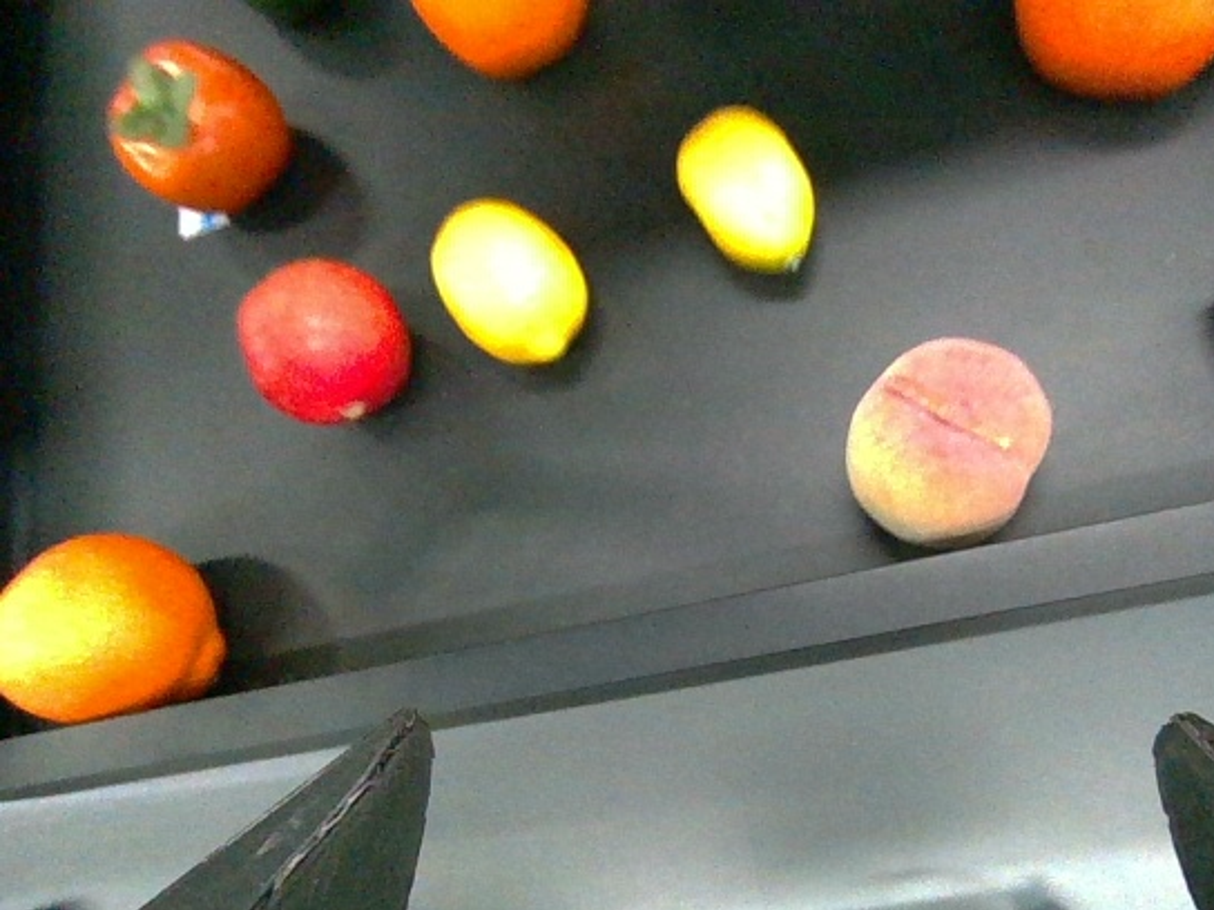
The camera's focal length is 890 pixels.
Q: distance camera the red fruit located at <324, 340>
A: In this image, the depth of the red fruit located at <324, 340> is roughly 41.2 centimeters.
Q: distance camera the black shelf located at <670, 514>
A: In this image, the depth of the black shelf located at <670, 514> is roughly 43.0 centimeters.
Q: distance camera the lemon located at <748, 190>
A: In this image, the depth of the lemon located at <748, 190> is roughly 40.0 centimeters.
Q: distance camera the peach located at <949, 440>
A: In this image, the depth of the peach located at <949, 440> is roughly 34.1 centimeters.
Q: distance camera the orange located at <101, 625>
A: In this image, the depth of the orange located at <101, 625> is roughly 41.0 centimeters.
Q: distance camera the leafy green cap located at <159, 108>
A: In this image, the depth of the leafy green cap located at <159, 108> is roughly 46.7 centimeters.
